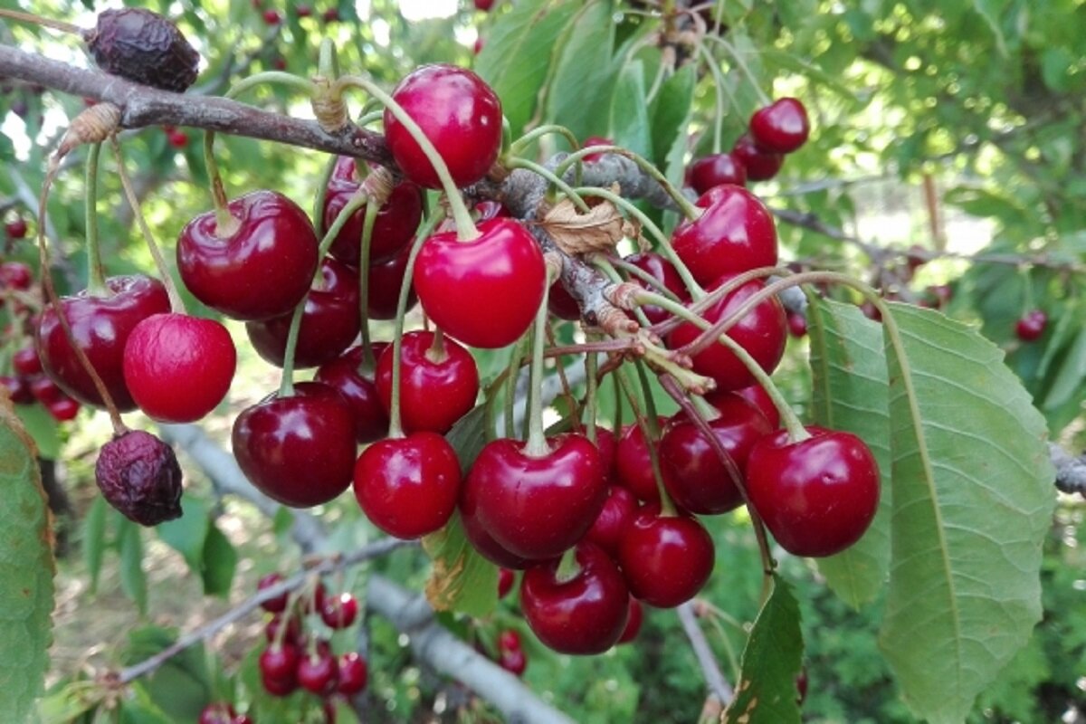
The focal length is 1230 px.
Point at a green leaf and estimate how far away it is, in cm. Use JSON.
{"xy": [859, 417], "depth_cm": 23.0}
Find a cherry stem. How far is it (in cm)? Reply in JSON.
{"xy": [147, 232], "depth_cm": 18.4}
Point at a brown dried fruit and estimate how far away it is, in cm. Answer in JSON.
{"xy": [143, 49], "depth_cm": 17.9}
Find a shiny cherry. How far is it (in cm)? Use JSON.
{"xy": [250, 256], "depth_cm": 19.2}
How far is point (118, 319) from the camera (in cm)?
19.7
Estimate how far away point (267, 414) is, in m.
0.207
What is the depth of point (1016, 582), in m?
0.208
